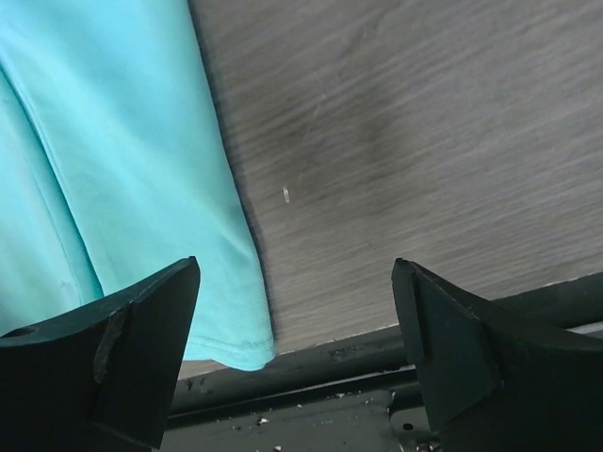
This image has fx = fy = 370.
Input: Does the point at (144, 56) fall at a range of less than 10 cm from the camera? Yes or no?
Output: No
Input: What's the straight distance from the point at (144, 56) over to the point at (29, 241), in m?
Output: 0.148 m
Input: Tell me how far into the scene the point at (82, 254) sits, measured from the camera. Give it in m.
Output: 0.231 m
